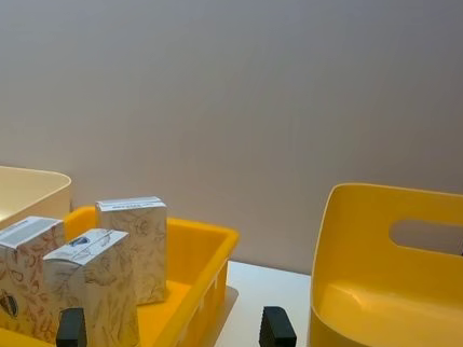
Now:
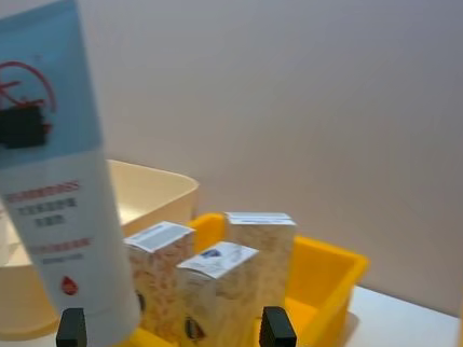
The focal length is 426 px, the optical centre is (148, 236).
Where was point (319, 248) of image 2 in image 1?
[193, 227]
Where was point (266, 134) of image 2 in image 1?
[132, 123]
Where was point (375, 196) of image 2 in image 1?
[238, 174]
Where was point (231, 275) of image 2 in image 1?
[101, 260]
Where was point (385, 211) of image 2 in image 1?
[249, 187]
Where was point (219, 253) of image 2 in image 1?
[87, 240]
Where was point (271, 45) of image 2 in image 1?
[126, 34]
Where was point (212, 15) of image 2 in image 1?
[64, 5]
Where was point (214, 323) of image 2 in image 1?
[89, 313]
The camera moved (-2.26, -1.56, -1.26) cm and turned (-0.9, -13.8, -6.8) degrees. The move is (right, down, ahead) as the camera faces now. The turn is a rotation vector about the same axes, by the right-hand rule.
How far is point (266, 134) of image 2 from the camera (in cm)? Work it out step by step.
Match in image 1: (132, 123)
Lens distortion: small
With the camera's turn undone = (132, 123) rotated by (0.9, 13.8, 6.8) degrees = (250, 118)
Disparity in x = 250 − 266 = -16 px
Pixels from centre = 250 − 148 = 102 px
Depth = (focal length × move right − pixels from centre × move ahead) / disparity = (426 × (-2.26) − 102 × (-1.26)) / (-16) = (-962.76 − (-128.52)) / (-16) = -834.24 / (-16) = 52.1 cm
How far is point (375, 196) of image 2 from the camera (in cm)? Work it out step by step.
Match in image 1: (238, 174)
Lens distortion: small
With the camera's turn undone = (238, 174) rotated by (0.9, 13.8, 6.8) degrees = (361, 180)
Disparity in y = 180 − 196 = -16 px
Pixels from centre = 180 − 236 = -56 px
Depth = (focal length × move down − pixels from centre × move ahead) / disparity = (426 × (-1.56) − (-56) × (-1.26)) / (-16) = (-664.56 − 70.56) / (-16) = -735.12 / (-16) = 45.9 cm
